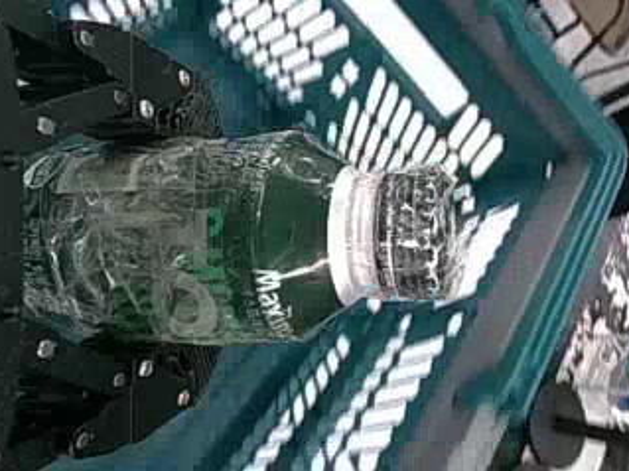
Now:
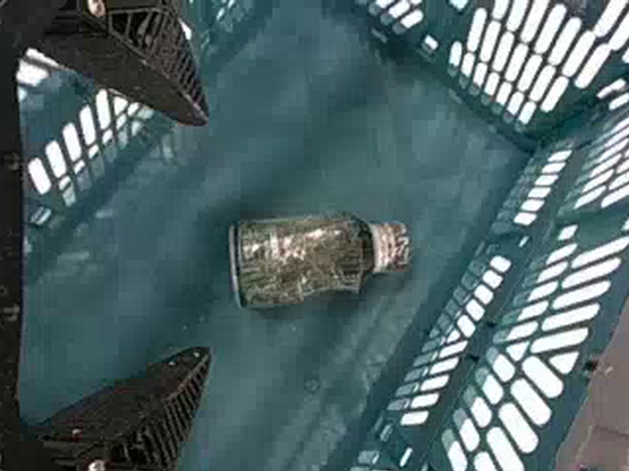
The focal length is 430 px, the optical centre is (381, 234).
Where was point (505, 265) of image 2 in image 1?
[346, 347]
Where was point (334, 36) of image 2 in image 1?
[214, 94]
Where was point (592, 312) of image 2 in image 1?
[401, 413]
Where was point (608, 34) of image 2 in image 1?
[458, 146]
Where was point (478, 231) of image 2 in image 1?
hidden
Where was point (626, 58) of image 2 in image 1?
[473, 169]
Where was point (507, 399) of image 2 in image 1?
out of view
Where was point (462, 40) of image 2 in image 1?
[338, 123]
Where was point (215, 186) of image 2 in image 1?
hidden
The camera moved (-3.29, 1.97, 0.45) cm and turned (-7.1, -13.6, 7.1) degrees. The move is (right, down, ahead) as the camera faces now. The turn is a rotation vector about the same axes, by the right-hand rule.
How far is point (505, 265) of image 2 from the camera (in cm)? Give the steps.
Match in image 1: (346, 347)
Lens distortion: small
With the camera's turn undone = (346, 347) rotated by (7.1, 13.6, -7.1) degrees = (459, 290)
Shift in x = 459 - 505 = -46 px
Pixels from centre = 459 - 381 = 78 px
Depth = (focal length * move right - pixels from centre * move ahead) / shift = (430 * (-3.29) - 78 * 0.45) / (-46) = (-1414.7 - 35.1) / (-46) = -1449.8 / (-46) = 31.5 cm
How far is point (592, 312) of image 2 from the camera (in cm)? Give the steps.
Match in image 1: (401, 413)
Lens distortion: small
With the camera's turn undone = (401, 413) rotated by (7.1, 13.6, -7.1) degrees = (522, 350)
Shift in x = 522 - 592 = -70 px
Pixels from centre = 522 - 381 = 141 px
Depth = (focal length * move right - pixels from centre * move ahead) / shift = (430 * (-3.29) - 141 * 0.45) / (-70) = (-1414.7 - 63.45) / (-70) = -1478.15 / (-70) = 21.1 cm
